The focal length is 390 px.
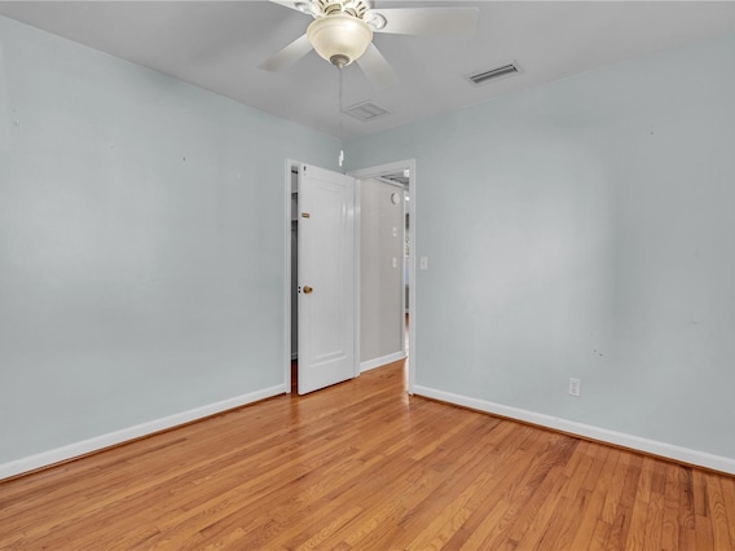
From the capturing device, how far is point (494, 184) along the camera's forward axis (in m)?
3.23

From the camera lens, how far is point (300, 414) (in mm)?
3211

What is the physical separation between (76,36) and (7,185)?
999mm

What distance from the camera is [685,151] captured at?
2415 millimetres

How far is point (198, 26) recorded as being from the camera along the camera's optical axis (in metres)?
2.29

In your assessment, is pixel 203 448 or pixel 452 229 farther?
pixel 452 229

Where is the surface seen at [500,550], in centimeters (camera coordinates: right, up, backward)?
(57, -117, -167)

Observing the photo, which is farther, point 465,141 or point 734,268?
point 465,141

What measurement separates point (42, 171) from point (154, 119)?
80cm

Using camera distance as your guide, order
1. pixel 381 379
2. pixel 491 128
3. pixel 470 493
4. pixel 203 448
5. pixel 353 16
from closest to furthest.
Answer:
pixel 353 16
pixel 470 493
pixel 203 448
pixel 491 128
pixel 381 379

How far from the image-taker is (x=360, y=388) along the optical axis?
387 cm

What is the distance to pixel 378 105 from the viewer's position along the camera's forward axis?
11.0 feet

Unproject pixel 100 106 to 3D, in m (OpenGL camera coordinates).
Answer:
(-1.74, 1.10, -2.58)

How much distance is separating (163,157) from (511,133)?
2.68 m

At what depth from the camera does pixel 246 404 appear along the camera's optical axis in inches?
134

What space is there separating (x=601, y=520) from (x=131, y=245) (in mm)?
3198

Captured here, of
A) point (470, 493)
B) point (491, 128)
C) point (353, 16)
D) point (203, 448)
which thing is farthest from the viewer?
point (491, 128)

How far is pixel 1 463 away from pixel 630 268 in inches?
157

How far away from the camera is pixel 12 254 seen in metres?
2.27

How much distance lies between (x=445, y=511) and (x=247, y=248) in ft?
8.18

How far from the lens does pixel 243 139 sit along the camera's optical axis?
11.1ft

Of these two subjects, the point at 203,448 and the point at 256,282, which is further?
the point at 256,282

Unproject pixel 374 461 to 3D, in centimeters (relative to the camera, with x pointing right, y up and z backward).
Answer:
(5, -115, -244)
